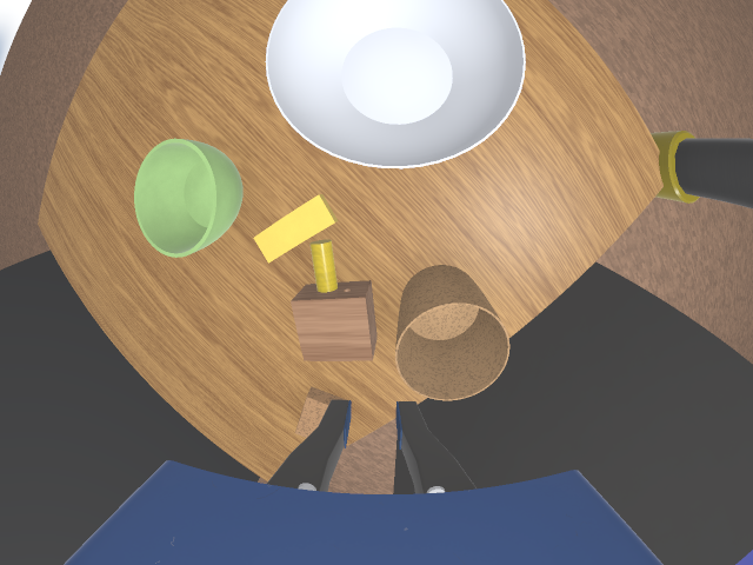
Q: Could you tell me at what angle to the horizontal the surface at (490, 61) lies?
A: approx. 56°
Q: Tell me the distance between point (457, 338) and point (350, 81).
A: approx. 27.8 centimetres
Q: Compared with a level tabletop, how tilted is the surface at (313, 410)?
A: approx. 0°
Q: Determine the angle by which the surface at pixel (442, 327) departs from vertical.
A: approx. 90°
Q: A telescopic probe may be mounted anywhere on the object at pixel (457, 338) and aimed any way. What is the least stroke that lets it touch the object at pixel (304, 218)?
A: approx. 9.2 centimetres
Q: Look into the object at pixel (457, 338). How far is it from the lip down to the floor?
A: approx. 9.4 centimetres
